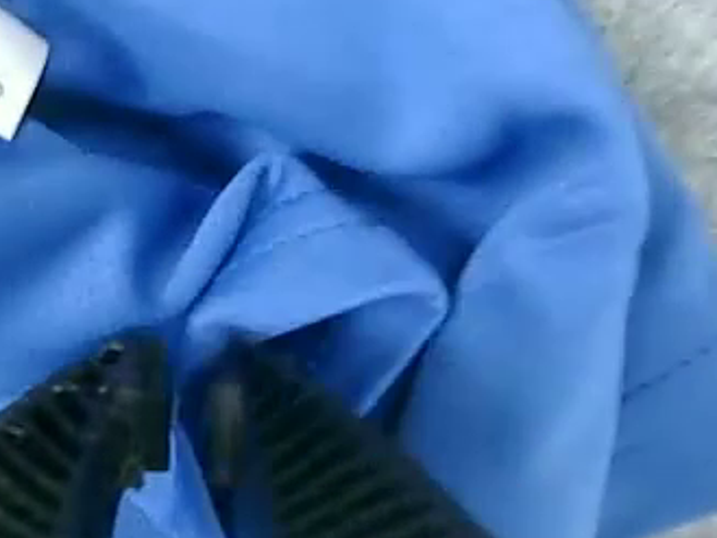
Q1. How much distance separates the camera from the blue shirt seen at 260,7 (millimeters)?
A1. 117 millimeters

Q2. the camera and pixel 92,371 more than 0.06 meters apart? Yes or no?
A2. Yes

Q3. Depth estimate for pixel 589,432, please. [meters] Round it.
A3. 0.13 meters

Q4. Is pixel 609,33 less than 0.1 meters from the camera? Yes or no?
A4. No

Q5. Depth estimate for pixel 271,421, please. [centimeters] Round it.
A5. 11 centimeters

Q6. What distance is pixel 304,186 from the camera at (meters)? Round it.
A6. 0.13 meters

